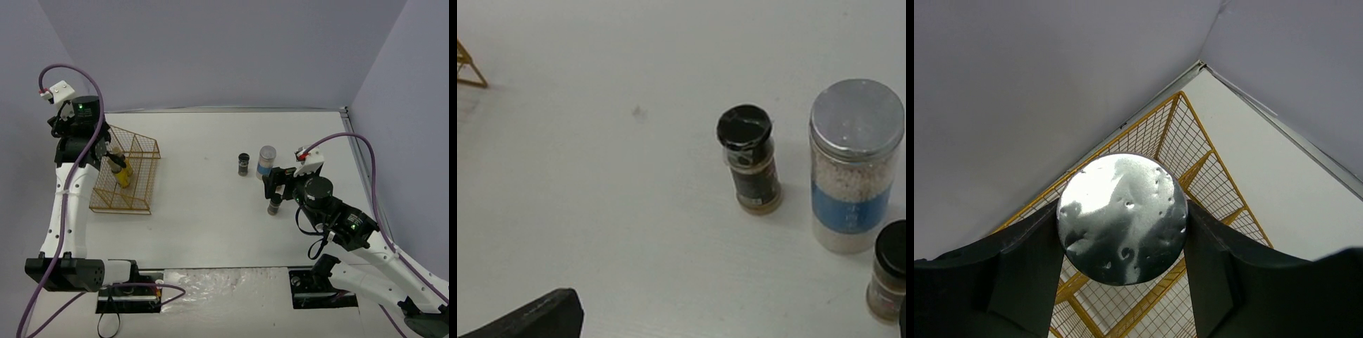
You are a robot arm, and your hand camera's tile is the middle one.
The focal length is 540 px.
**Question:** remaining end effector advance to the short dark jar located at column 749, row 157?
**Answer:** Around 213 millimeters forward.

